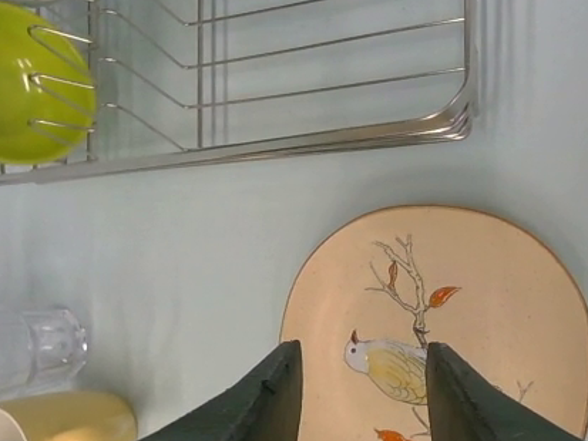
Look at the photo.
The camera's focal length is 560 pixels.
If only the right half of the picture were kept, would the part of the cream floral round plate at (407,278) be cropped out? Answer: no
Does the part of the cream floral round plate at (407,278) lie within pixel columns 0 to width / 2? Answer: no
